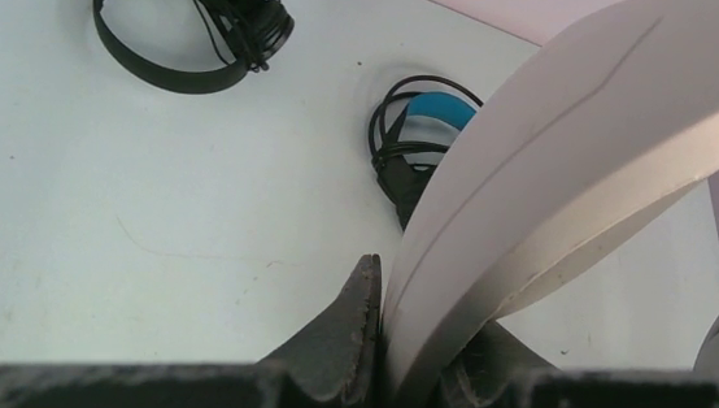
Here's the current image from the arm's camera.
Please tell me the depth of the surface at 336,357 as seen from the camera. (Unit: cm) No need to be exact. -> Approx. 8 cm.
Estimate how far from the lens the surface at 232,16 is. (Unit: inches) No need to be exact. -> Approx. 22 in.
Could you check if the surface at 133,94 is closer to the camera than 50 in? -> Yes.
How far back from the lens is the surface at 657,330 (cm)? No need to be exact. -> Approx. 74 cm.
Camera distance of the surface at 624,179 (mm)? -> Approx. 62 mm.
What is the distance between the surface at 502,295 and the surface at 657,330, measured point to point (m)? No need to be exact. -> Approx. 0.80 m.
